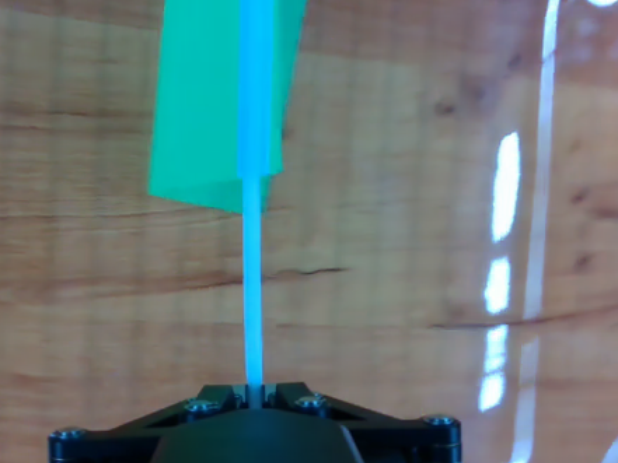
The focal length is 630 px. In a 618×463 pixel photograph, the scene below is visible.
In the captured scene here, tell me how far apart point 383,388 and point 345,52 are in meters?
0.347

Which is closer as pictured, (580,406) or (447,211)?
(447,211)

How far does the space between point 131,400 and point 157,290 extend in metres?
0.110

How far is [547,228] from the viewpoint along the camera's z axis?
0.715m

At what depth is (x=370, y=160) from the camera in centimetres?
65.0

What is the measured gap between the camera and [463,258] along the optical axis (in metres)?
0.688

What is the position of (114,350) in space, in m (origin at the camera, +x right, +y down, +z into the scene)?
(-0.185, 0.113, 0.589)

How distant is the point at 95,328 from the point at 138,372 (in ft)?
0.195

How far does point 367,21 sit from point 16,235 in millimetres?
395

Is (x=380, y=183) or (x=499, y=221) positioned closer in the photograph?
(x=380, y=183)

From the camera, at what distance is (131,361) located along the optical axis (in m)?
0.595

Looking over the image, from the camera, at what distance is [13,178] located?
1.809 feet

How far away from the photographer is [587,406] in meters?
0.746

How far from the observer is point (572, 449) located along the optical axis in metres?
0.744

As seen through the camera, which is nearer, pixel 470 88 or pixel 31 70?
pixel 31 70

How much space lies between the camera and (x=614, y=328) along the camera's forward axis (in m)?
0.748

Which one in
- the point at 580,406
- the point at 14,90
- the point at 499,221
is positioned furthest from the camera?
the point at 580,406

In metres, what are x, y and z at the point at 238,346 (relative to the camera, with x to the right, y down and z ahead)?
(-0.070, 0.114, 0.625)

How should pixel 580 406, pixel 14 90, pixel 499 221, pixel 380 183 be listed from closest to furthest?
pixel 14 90 < pixel 380 183 < pixel 499 221 < pixel 580 406

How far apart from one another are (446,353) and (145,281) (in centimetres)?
32.8

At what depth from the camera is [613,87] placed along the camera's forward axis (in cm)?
72.6

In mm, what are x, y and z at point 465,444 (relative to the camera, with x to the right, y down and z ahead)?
(170, 231, 706)

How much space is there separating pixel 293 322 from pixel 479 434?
249 millimetres
